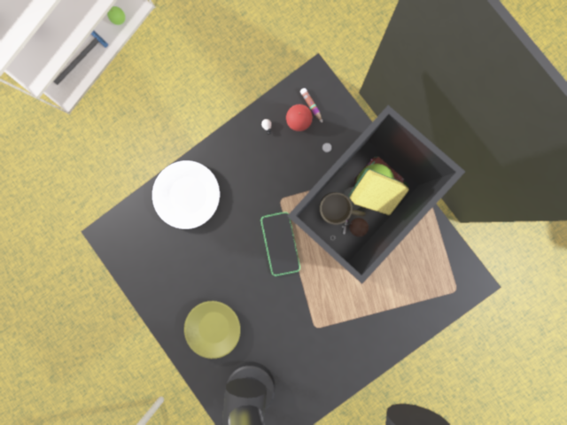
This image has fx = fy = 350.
distance from camera to the marker located at (311, 104):
90.7 centimeters
the plate located at (185, 194) depth from viewpoint:
92.6 centimeters
camera-to-ball located at (359, 227) distance:
85.2 centimeters
Euclidean distance point (524, 231) to the mug located at (337, 208):
126.9 centimeters
